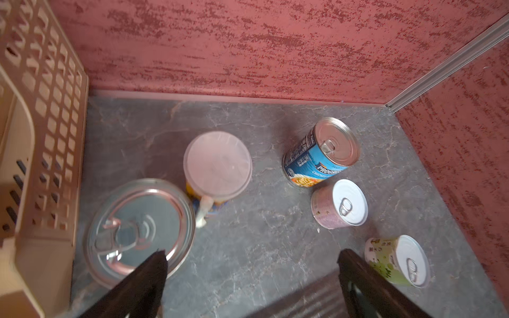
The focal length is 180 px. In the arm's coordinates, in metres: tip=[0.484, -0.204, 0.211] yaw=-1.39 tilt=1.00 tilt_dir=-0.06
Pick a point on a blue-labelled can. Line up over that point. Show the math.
Blue-labelled can: at (318, 154)
Going straight down, the gripper lands at: (207, 259)
Gap right in the image ≈ 0.141 m
Gap up in the image ≈ 0.134 m
Image right, in the arm's axes = (cos(yaw), sin(yaw)) = (cos(-1.39), sin(-1.39)) = (0.180, -0.984)
Image up, in the arm's axes = (-sin(yaw), cos(yaw)) = (0.984, 0.180)
Move = gap right × image right + gap up × image up = 0.141 × (0.180, -0.984) + 0.134 × (0.984, 0.180) = (0.157, -0.115) m
New position = tip + move = (0.484, -0.204) + (0.157, -0.115) = (0.641, -0.319) m
Length of the move = √(0.157² + (-0.115)²) = 0.195 m
Lined up before moving (within 0.02 m)? 0.195 ≥ 0.02, so no
